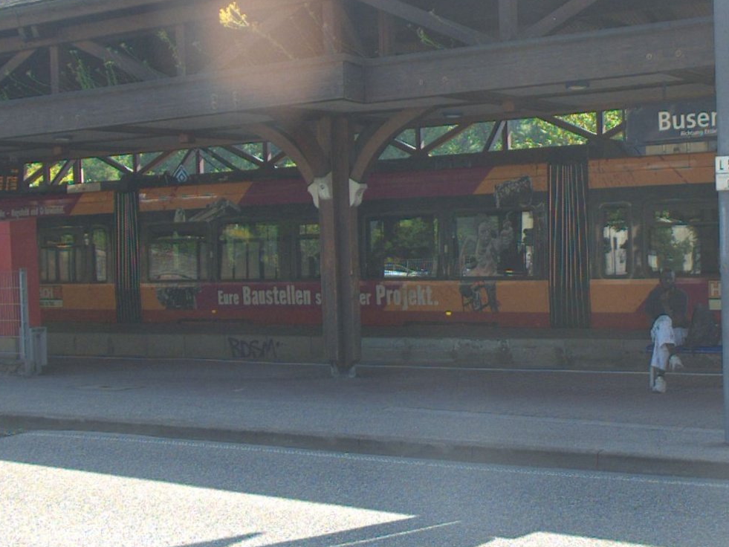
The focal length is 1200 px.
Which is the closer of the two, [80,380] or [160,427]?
[160,427]

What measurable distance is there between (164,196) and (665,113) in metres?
16.9

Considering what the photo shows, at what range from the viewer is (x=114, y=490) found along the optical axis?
8.51m

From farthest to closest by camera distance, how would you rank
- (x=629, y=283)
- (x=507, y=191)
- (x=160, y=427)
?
1. (x=507, y=191)
2. (x=629, y=283)
3. (x=160, y=427)

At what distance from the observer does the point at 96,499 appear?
26.8ft

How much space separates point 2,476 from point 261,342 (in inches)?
539

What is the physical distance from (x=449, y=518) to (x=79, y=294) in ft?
75.0

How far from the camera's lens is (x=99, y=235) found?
28513 mm

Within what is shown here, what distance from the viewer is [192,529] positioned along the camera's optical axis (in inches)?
281

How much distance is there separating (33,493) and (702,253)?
16873 millimetres

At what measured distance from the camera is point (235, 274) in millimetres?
28302

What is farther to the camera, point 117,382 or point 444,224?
point 444,224

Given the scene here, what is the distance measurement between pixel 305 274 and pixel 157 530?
17935 millimetres

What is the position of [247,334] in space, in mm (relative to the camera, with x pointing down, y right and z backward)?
(1127, -2249, -23408)

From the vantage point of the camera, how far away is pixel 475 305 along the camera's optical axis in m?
22.7

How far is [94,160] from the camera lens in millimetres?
19446

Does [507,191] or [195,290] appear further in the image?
[195,290]

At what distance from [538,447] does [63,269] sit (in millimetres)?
26155

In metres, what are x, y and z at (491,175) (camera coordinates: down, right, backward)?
(-1.76, 2.40, -22.53)

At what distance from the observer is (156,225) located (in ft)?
89.5

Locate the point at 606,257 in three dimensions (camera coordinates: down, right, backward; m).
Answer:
(-0.30, 4.78, -23.47)

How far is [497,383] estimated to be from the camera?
45.8ft

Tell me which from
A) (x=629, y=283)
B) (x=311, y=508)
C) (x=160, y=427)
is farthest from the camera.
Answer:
(x=629, y=283)
